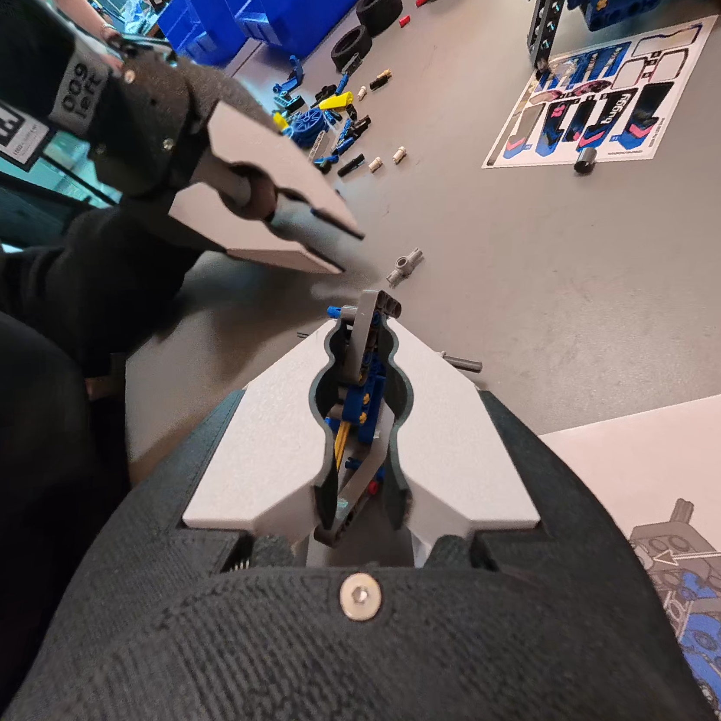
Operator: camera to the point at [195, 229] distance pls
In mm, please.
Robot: 193 millimeters
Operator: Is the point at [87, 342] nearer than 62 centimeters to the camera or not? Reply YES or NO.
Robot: YES
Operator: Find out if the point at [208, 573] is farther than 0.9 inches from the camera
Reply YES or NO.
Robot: YES
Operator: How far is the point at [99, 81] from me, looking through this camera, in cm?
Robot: 18.2 centimeters
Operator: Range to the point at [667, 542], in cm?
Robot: 10.0 centimeters
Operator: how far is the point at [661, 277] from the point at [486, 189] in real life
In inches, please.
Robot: 3.9 inches
